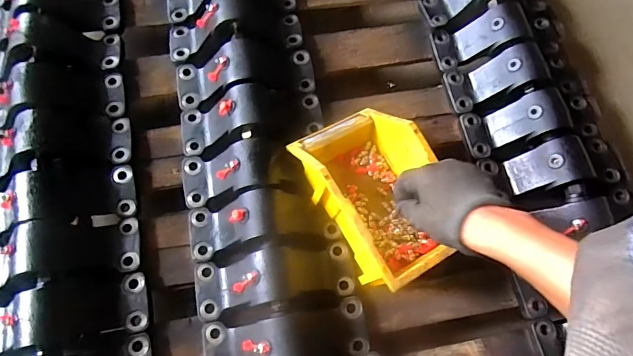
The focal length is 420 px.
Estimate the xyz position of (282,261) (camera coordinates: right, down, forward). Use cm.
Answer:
(-4.7, 11.5, 57.7)

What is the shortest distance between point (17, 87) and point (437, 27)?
677mm

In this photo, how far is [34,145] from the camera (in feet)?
1.980

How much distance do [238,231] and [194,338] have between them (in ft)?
0.540

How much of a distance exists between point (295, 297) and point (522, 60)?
0.504 m

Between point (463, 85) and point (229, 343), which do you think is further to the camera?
point (463, 85)

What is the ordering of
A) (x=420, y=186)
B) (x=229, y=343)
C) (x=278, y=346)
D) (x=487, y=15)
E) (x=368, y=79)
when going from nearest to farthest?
1. (x=420, y=186)
2. (x=278, y=346)
3. (x=229, y=343)
4. (x=487, y=15)
5. (x=368, y=79)

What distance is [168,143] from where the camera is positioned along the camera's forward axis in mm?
689

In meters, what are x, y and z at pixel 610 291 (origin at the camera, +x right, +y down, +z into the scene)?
(0.120, 0.046, 0.169)

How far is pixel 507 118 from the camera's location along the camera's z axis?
0.666m

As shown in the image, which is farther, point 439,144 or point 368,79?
point 368,79

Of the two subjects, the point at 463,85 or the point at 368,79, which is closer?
the point at 463,85

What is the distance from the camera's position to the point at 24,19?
2.177 feet

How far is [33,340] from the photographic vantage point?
520 mm

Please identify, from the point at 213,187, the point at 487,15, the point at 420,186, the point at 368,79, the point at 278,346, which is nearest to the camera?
the point at 420,186

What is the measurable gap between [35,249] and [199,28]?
412 mm

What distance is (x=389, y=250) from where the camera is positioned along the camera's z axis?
2.012ft

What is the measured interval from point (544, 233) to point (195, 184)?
18.83 inches

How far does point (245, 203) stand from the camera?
1.923ft

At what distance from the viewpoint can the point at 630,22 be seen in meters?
0.897

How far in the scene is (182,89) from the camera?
27.81 inches

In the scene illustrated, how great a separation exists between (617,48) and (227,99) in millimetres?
836

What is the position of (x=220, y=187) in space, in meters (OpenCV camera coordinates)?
(-0.146, 0.015, 0.644)
